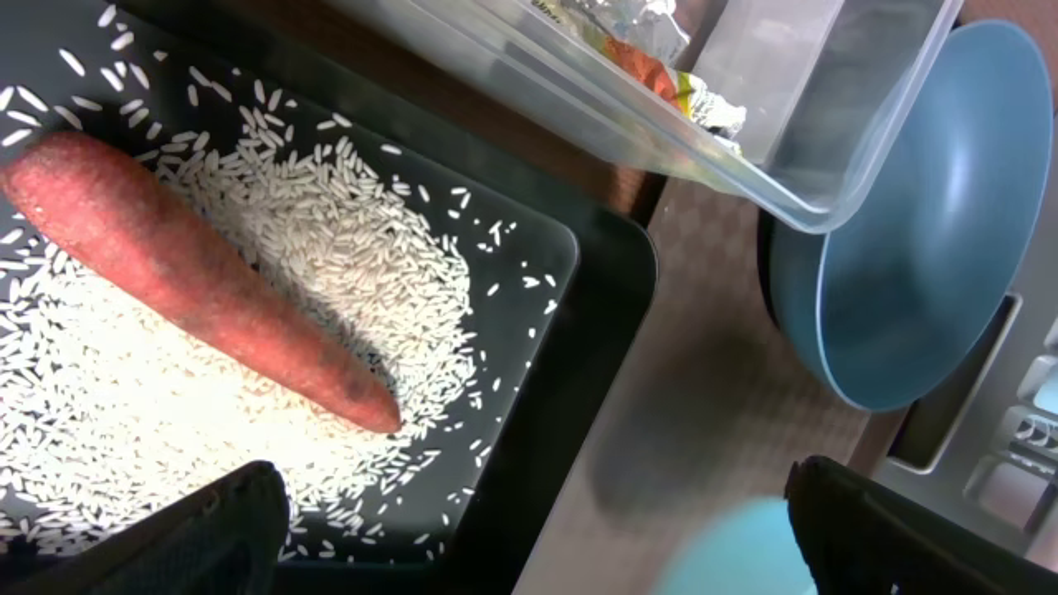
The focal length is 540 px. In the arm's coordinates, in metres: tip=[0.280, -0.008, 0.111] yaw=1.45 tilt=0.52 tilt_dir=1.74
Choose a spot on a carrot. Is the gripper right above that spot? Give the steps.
Carrot: at (78, 187)
Spot straight below the gripper: (373, 303)
Error right in the image ~ -0.071 m
Error up in the image ~ 0.047 m
Image right, in the arm's axes = (cos(yaw), sin(yaw)) = (cos(1.45), sin(1.45)) = (0.121, 0.993)
Image up, in the arm's axes = (-sin(yaw), cos(yaw)) = (-0.993, 0.121)
Move = error right * image right + error up * image up = -0.071 * (0.121, 0.993) + 0.047 * (-0.993, 0.121) = (-0.055, -0.065) m
Target = tip + move = (0.280, -0.008) + (-0.055, -0.065) = (0.225, -0.073) m
Distance to move = sqrt((-0.055)**2 + (-0.065)**2) = 0.085 m
Lined up (within 0.02 m)? 0.085 >= 0.02, so no
